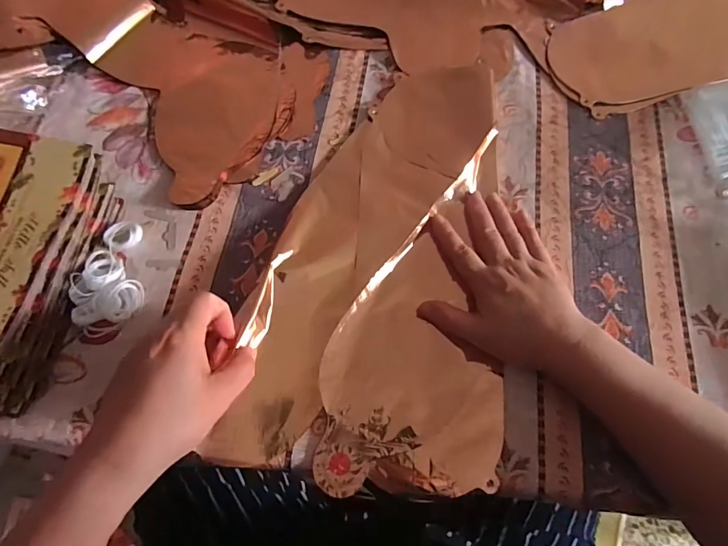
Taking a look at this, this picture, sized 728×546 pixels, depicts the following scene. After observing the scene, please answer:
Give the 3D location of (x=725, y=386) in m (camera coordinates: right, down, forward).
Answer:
(0.295, 0.092, 0.343)

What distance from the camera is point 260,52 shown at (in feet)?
1.523

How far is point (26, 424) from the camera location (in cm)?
31.8

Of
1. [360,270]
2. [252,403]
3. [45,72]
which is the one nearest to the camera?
[252,403]

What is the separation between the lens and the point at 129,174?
40.4 cm

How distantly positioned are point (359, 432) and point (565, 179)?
30.6cm

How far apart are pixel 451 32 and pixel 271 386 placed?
1.389ft

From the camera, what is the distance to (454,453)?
0.321 metres

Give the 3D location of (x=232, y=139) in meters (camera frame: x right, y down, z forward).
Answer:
(-0.131, -0.134, 0.421)

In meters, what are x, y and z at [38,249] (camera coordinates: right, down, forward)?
(-0.251, -0.018, 0.325)

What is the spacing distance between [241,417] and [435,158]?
29.2cm

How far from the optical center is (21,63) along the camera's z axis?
1.339 ft

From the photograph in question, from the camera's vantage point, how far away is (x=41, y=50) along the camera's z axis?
0.419 meters

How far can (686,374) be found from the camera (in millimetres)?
344

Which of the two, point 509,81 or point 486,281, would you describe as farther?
point 509,81

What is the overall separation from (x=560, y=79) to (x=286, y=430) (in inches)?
17.56

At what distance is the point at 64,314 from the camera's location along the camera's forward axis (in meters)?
0.341

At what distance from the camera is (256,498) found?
0.465 m

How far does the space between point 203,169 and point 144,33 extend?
0.193 meters

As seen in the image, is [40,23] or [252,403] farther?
[40,23]

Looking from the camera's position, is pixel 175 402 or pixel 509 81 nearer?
pixel 175 402

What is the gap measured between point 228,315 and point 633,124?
44.0cm

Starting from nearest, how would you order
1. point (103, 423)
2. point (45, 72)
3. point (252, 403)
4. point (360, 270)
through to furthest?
point (103, 423) → point (252, 403) → point (360, 270) → point (45, 72)
